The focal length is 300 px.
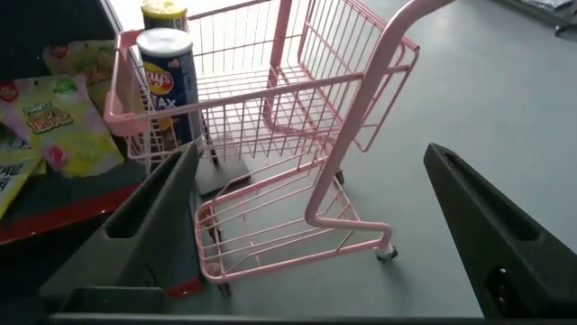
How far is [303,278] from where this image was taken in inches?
39.68

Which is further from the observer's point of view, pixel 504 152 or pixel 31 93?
pixel 504 152

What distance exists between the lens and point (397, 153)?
1.360 metres

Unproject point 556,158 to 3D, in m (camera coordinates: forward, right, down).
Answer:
(1.357, 1.238, -0.024)

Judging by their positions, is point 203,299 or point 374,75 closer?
point 374,75

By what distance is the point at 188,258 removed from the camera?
907 mm

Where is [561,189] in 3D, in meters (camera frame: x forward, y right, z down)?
(1.252, 1.159, 0.107)

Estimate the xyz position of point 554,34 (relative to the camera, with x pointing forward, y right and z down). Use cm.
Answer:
(202.7, 183.3, -88.4)

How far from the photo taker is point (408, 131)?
144.7cm

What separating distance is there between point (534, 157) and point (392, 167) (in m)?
0.674

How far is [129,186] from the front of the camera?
0.609 meters

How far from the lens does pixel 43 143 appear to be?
1.853ft

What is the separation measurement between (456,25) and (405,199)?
1702mm

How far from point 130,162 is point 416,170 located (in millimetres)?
1121

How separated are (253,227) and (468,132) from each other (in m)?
1.150

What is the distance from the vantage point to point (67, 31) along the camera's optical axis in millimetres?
624

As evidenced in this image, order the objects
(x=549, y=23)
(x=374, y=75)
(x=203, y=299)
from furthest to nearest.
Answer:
1. (x=549, y=23)
2. (x=203, y=299)
3. (x=374, y=75)

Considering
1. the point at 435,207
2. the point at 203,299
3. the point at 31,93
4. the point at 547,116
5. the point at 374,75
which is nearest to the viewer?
the point at 374,75

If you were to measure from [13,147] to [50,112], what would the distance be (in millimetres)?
224

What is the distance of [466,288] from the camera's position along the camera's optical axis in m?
0.980

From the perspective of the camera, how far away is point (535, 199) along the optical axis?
122.2 centimetres

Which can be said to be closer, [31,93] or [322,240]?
[31,93]

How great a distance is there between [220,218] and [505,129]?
4.695 ft
